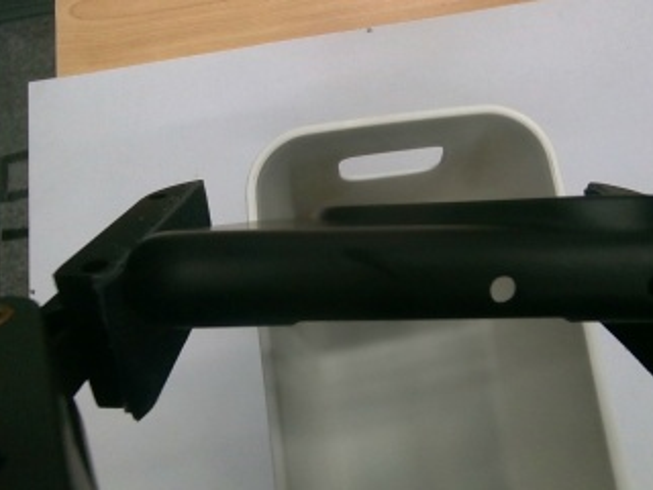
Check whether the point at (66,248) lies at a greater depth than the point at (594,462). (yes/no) yes
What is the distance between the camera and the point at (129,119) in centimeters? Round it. 26 centimetres
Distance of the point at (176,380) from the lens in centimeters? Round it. 23 centimetres
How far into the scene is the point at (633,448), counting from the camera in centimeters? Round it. 19 centimetres
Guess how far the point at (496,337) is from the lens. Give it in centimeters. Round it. 21 centimetres
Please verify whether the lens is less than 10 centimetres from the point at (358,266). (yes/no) yes
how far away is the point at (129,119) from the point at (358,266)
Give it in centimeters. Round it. 24 centimetres
